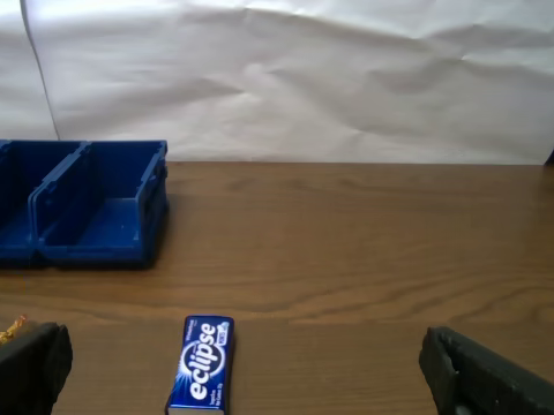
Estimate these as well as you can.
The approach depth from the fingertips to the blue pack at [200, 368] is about 0.10 meters.
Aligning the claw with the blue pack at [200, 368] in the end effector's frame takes 0.04 meters left and 0.14 meters down.
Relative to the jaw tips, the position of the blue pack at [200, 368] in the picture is lower.
